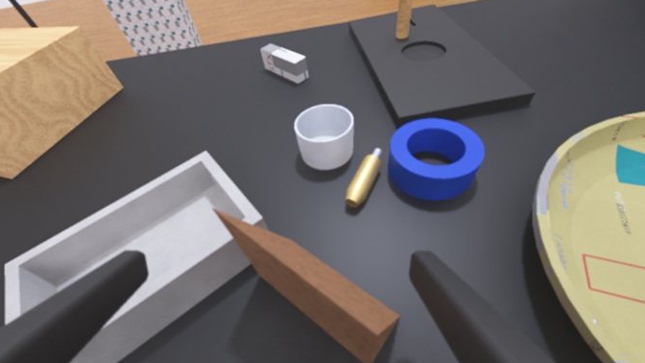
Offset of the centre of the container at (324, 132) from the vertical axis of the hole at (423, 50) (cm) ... 14 centimetres
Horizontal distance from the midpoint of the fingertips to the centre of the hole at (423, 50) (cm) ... 24 centimetres
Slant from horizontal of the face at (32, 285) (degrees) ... 90°
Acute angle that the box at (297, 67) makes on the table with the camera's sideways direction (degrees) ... 45°
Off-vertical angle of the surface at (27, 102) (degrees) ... 0°
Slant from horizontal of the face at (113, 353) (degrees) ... 90°
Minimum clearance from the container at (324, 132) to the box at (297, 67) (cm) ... 8 centimetres
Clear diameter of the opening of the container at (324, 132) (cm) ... 4 centimetres
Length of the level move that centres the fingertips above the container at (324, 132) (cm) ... 11 centimetres
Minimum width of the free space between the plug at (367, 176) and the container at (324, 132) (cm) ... 1 centimetre
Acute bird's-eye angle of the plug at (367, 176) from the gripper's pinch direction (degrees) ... 62°
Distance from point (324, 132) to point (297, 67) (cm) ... 8 centimetres
